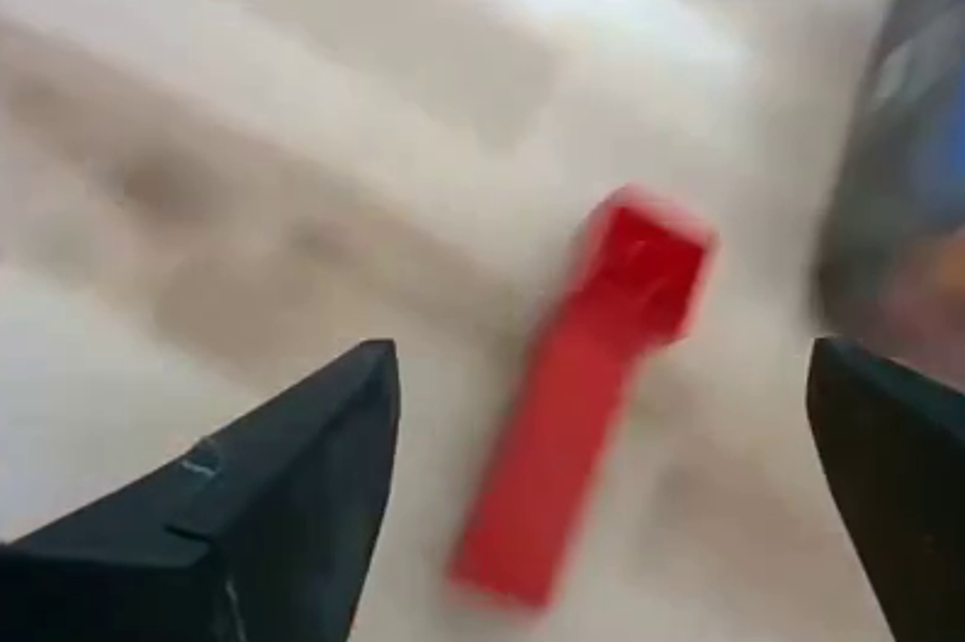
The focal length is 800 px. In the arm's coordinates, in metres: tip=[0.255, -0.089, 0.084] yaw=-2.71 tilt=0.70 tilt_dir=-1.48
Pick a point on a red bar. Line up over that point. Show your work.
Red bar: at (577, 397)
Where the gripper would land: (476, 428)
Offset right in the picture ≈ 0.023 m
Offset up in the picture ≈ 0.007 m
Picture right, in the arm's axes = (cos(yaw), sin(yaw)) = (cos(-2.71), sin(-2.71)) = (-0.908, -0.418)
Picture up, in the arm's axes = (-sin(yaw), cos(yaw)) = (0.418, -0.908)
Move = offset right × picture right + offset up × picture up = 0.023 × (-0.908, -0.418) + 0.007 × (0.418, -0.908) = (-0.018, -0.016) m
Target = tip + move = (0.255, -0.089) + (-0.018, -0.016) = (0.237, -0.105) m
Length of the move = √((-0.018)² + (-0.016)²) = 0.024 m
Already lined up (within 0.02 m)? 0.024 ≥ 0.02, so no
